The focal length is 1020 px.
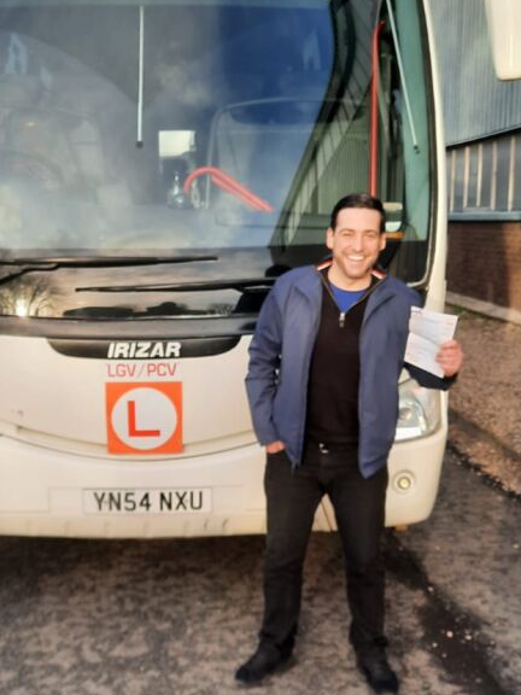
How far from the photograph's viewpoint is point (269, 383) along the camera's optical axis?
351cm

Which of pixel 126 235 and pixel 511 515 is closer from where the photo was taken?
pixel 126 235

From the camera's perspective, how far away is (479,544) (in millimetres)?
5355

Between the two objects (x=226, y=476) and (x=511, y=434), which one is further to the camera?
(x=511, y=434)

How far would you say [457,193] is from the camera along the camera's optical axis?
62.7ft

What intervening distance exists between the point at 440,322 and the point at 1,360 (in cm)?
162

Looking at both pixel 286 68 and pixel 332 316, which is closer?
pixel 332 316

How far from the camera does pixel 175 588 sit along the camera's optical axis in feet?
15.3

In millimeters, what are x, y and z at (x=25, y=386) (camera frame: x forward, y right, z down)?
(3810, -890, 148)

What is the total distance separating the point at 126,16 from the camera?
13.5ft

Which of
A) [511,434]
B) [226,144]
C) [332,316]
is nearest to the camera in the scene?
[332,316]

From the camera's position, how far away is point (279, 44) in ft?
13.9

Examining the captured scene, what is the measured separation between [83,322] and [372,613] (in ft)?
4.96

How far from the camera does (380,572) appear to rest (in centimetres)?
375

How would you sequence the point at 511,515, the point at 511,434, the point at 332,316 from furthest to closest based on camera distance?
the point at 511,434 > the point at 511,515 > the point at 332,316

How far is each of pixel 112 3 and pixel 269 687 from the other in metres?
2.73

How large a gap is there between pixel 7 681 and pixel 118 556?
55.0 inches

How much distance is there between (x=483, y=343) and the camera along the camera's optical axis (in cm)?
1258

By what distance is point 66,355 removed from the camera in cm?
378

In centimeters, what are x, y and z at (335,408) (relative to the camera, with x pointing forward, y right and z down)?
(349, 25, 21)

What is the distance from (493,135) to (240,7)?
13.5 m

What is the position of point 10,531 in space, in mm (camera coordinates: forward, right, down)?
(3946, -991, 728)

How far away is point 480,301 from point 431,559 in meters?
12.5
